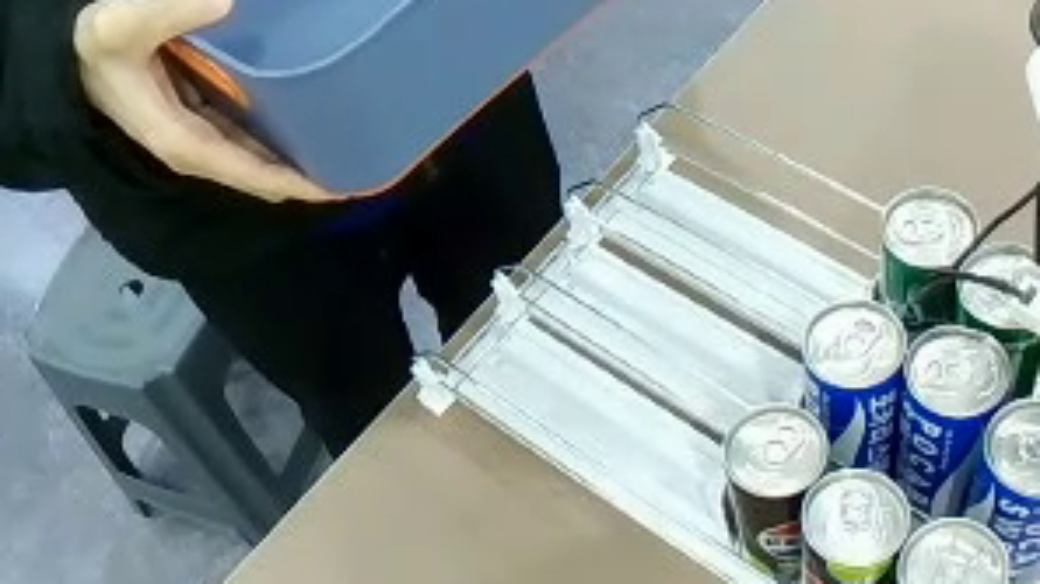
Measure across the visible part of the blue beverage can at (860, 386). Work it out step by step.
Actual span ≈ 4.6 cm
Endpoints: (807, 386), (901, 386)
Span in the image = 901 − 807 = 94 px
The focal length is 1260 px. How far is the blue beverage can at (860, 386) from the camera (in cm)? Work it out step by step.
Distance = focal length × actual span ÷ span in the image = 1260 × 4.6 ÷ 94 = 61.7 cm
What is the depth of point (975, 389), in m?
0.571
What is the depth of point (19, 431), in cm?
198.0
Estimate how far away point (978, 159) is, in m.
0.804
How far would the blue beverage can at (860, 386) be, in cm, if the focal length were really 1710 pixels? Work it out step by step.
Distance = focal length × actual span ÷ span in the image = 1710 × 4.6 ÷ 94 = 83.7 cm
